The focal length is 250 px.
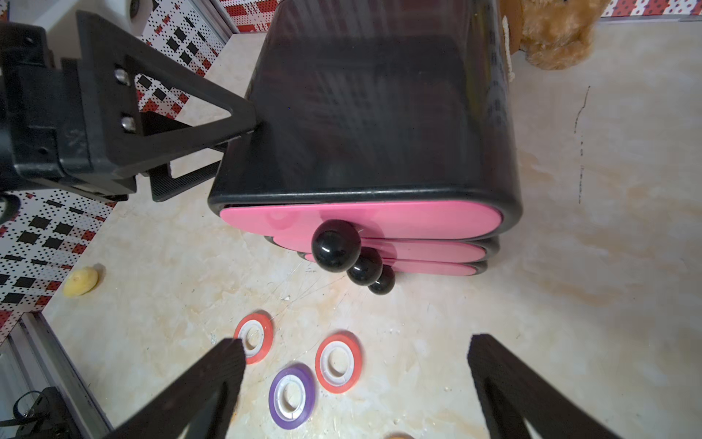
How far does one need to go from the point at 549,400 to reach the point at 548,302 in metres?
0.219

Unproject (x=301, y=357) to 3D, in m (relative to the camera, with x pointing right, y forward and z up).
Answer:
(-0.061, 0.289, -0.155)

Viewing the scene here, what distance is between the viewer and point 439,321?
0.257 metres

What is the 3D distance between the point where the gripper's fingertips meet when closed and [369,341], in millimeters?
194

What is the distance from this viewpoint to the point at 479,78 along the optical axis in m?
0.134

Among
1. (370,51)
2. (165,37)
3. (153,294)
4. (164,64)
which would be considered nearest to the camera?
(164,64)

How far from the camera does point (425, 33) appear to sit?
0.154 metres

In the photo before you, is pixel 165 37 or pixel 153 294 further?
pixel 165 37

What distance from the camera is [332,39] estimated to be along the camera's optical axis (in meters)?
0.181

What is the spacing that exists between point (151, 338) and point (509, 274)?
49.1 centimetres

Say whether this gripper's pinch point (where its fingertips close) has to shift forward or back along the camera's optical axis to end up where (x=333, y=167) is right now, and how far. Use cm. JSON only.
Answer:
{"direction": "forward", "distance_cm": 4.0}

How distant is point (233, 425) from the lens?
0.934 feet

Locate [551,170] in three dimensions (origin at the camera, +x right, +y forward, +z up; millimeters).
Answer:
(224, 278, 48)

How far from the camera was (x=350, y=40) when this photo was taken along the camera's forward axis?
17.5 centimetres

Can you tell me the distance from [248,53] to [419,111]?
25.44 inches

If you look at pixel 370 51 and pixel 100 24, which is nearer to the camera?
pixel 100 24

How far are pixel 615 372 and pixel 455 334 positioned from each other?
0.123m

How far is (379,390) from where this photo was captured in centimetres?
25.1

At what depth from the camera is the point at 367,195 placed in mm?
124

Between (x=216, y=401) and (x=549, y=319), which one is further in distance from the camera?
(x=549, y=319)

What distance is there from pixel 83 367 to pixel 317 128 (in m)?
0.548

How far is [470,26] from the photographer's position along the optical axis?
14.9cm

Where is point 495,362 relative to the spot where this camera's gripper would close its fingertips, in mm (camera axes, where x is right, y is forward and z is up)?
(46, -14, 6)

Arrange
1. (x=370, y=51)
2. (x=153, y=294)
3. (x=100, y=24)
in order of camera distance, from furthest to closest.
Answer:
1. (x=153, y=294)
2. (x=370, y=51)
3. (x=100, y=24)

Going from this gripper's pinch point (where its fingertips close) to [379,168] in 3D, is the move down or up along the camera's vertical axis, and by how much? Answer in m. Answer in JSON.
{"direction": "up", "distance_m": 0.074}

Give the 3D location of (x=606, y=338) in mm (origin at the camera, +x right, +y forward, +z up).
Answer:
(219, 212, -99)

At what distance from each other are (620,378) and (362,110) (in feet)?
0.938
